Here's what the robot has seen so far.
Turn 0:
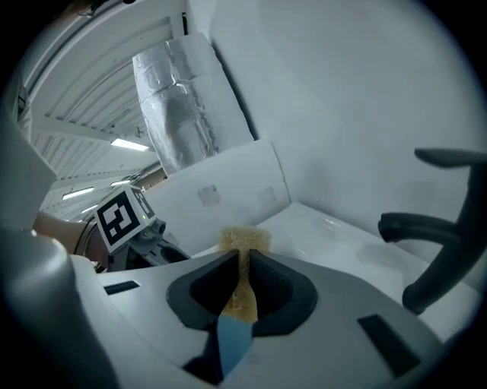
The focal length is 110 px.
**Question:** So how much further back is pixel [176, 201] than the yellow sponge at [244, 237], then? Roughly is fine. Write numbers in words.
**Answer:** eight inches

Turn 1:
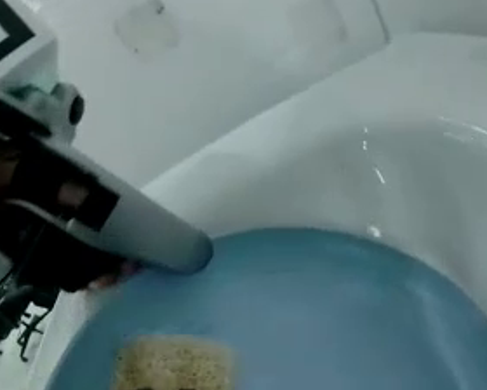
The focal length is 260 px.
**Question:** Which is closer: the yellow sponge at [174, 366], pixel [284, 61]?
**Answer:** the yellow sponge at [174, 366]

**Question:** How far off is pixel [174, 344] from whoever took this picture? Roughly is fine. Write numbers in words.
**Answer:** four inches

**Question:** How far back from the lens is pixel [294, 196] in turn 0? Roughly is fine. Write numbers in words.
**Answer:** fifteen inches

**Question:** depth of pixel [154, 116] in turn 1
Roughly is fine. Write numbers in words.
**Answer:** twelve inches

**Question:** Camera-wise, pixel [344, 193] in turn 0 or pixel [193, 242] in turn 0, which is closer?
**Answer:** pixel [344, 193] in turn 0

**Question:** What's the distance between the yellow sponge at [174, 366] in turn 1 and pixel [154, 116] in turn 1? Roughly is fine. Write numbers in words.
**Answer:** eleven inches

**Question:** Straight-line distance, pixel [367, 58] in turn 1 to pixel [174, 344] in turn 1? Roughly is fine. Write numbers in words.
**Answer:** twelve inches

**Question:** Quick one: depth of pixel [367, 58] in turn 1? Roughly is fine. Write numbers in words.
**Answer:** eleven inches

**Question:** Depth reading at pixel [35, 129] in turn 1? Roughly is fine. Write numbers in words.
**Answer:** three inches

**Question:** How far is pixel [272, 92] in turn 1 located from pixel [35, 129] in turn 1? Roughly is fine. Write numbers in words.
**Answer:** eleven inches

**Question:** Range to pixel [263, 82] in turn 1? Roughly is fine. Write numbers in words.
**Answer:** twelve inches

